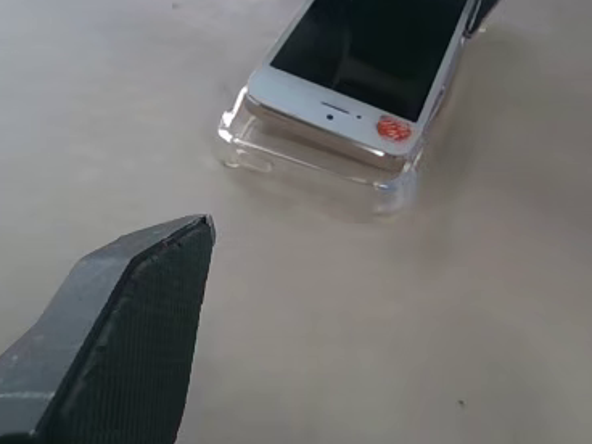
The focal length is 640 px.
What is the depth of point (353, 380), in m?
0.132
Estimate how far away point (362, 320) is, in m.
0.143
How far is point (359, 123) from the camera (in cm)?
18.6
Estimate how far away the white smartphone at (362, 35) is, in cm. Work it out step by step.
Real size ≈ 5.5 cm
Opposite edges: (301, 10), (451, 72)
Size in the image = √((451 − 301)² + (72 − 10)²) = 162 px
Depth = focal length × real size / size in the image = 640 × 5.5 / 162 = 21.7 cm
